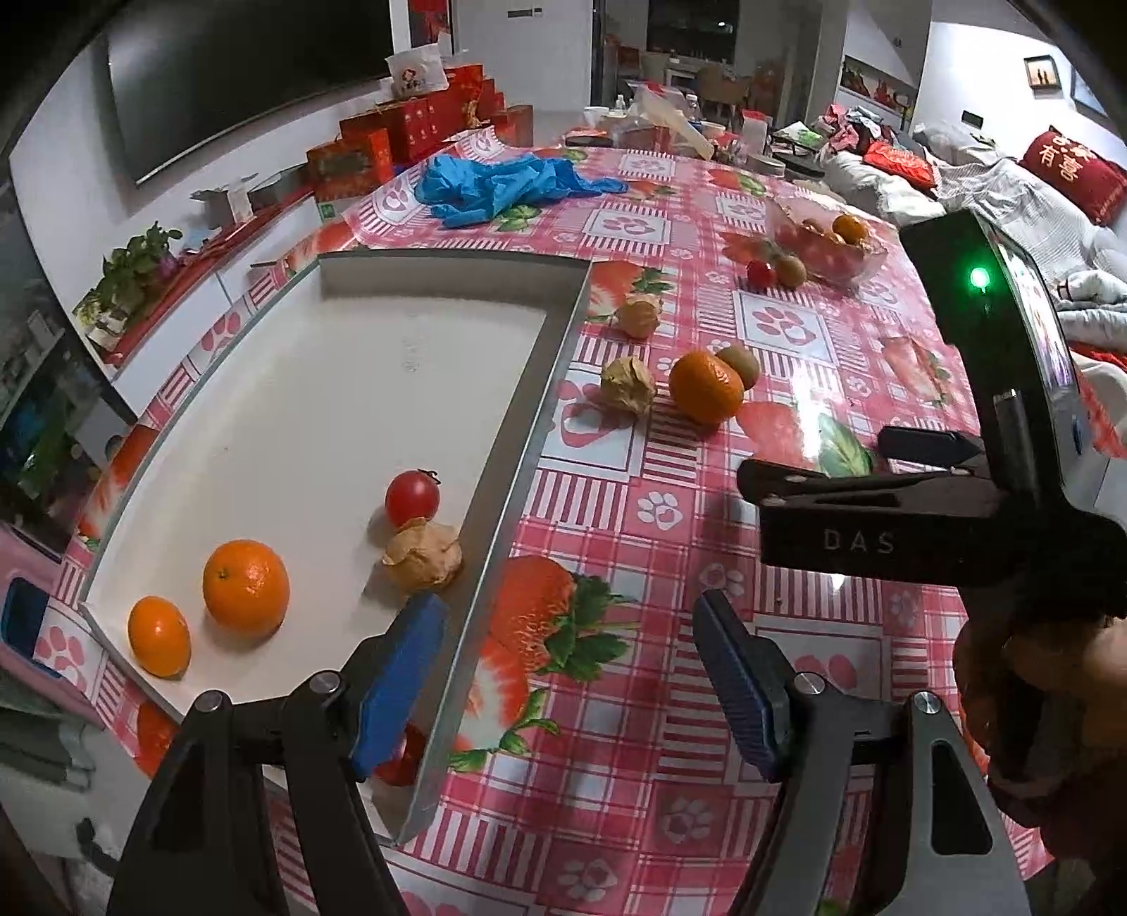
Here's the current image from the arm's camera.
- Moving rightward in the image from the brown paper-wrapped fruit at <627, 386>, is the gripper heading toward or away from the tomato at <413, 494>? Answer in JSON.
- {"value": "away from"}
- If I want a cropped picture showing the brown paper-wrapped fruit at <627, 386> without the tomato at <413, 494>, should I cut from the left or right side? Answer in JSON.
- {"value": "left"}
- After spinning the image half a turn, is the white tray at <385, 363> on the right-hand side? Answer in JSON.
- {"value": "yes"}
